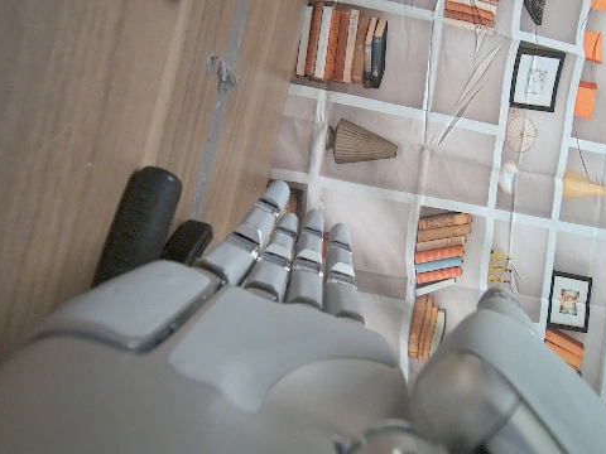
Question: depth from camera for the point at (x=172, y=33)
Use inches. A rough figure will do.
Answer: 7 in or so.

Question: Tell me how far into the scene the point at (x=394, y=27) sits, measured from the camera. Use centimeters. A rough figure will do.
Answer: Depth: 51 cm.

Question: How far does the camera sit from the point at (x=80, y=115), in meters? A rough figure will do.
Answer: That's 0.13 m.

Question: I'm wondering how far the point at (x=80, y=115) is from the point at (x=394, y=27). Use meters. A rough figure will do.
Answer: Just about 0.55 m.

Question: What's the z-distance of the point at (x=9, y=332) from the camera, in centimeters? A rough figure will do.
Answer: Maybe 12 cm.

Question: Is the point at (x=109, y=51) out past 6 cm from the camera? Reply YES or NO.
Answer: YES

